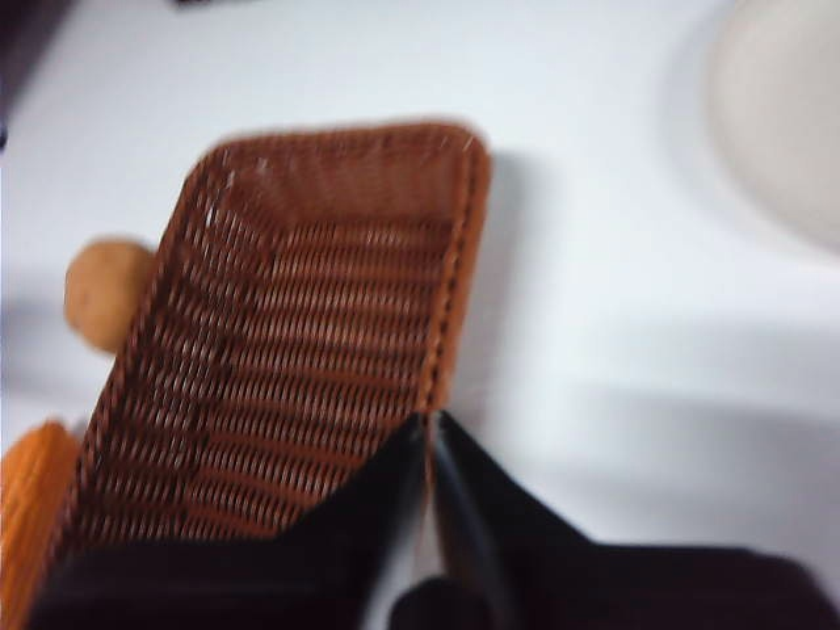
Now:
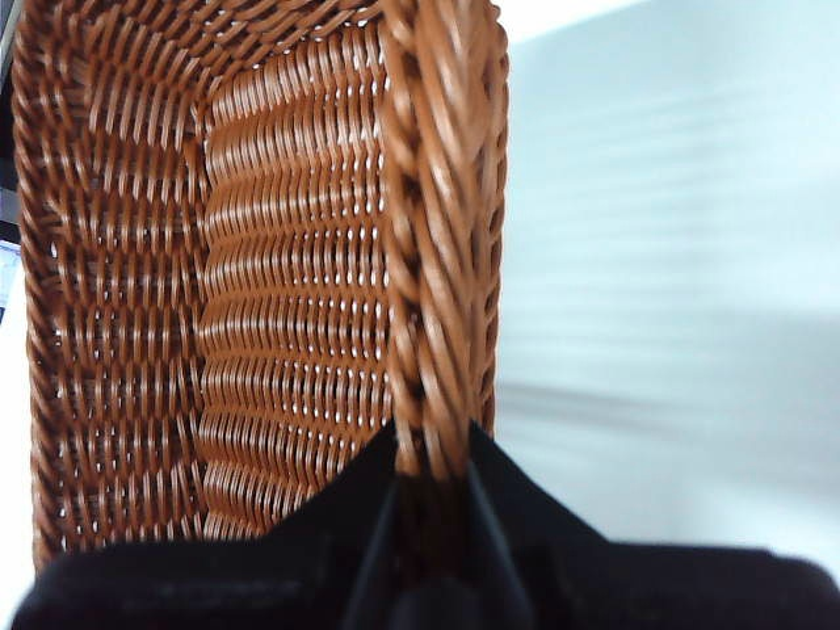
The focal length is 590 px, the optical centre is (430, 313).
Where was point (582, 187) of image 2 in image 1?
hidden
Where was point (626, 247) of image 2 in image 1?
hidden
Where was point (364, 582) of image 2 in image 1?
on the gripper
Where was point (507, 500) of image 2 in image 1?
on the gripper
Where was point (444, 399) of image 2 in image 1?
moved
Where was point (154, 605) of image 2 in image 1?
on the gripper
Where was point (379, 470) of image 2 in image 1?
on the gripper
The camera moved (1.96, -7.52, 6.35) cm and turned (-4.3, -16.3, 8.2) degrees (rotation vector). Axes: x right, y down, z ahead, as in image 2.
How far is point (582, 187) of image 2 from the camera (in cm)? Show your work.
Match in image 1: hidden, so can't triangulate
Depth ≈ 29.7 cm
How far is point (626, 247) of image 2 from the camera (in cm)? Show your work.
Match in image 1: hidden, so can't triangulate
Depth ≈ 27.3 cm
